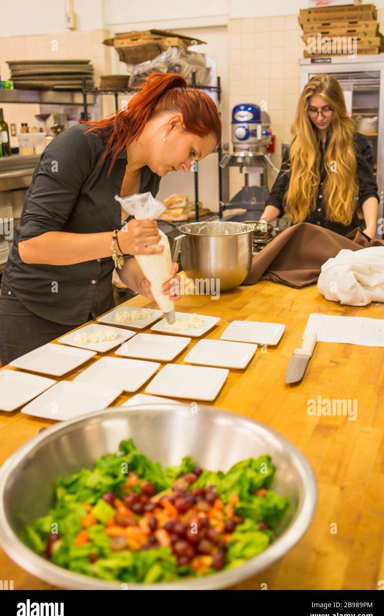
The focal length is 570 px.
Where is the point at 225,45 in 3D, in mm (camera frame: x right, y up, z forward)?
(313, 2473, 5371)

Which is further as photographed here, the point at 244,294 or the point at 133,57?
the point at 133,57

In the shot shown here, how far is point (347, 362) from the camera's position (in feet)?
5.12

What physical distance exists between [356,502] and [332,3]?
425cm

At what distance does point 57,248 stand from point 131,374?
43 centimetres

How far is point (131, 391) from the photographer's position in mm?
1365

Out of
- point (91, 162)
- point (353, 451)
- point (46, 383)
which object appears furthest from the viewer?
point (91, 162)

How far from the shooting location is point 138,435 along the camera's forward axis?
1.04m

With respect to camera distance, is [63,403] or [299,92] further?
[299,92]

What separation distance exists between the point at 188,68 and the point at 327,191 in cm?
229

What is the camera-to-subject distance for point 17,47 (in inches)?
233

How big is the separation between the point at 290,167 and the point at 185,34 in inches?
115

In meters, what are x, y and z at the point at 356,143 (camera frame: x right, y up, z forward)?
(0.92, 0.92, 3.19)

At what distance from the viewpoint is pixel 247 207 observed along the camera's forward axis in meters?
4.62

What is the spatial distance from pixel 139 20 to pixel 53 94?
3.69 feet

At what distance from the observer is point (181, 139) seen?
167cm

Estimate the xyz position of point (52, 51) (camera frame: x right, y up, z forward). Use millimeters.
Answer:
(-1417, 2616, 5813)

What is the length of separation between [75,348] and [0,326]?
47cm

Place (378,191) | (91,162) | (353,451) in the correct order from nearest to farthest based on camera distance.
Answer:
(353,451), (91,162), (378,191)

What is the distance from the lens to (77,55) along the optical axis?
5.71 m

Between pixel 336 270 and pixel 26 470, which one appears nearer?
pixel 26 470

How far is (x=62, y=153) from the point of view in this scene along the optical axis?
5.34 ft

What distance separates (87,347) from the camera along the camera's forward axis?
1.63m
